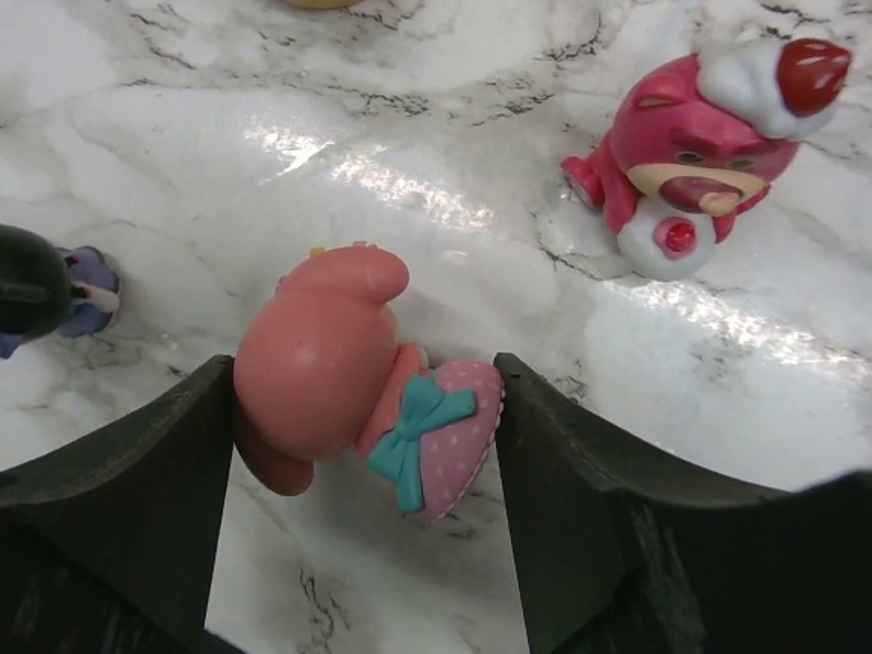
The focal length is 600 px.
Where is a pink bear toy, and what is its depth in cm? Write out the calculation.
Pixel: (328, 377)
Edge pixels: (237, 352), (501, 401)
Size in pixels = √((501 - 237)² + (401 - 352)²) = 269 px
Real size ≈ 5.6 cm
Distance from the camera = focal length × real size / size in pixels = 600 × 5.6 / 269 = 12.5 cm
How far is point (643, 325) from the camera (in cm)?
16.5
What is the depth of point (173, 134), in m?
0.19
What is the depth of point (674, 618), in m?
0.06
